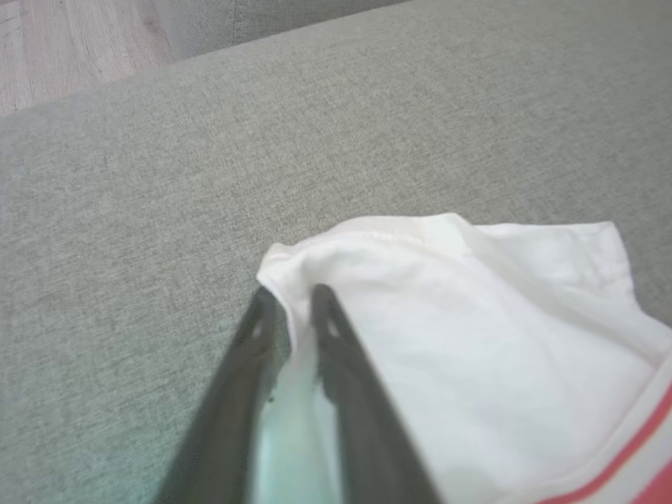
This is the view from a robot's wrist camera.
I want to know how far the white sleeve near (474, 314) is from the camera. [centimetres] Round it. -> roughly 11 centimetres
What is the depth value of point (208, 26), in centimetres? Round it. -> roughly 28 centimetres
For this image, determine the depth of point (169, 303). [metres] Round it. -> roughly 0.11 metres
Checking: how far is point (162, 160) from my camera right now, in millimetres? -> roughly 135 millimetres
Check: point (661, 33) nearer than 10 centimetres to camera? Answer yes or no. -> no
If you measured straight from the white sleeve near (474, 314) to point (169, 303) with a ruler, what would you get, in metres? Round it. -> roughly 0.10 metres
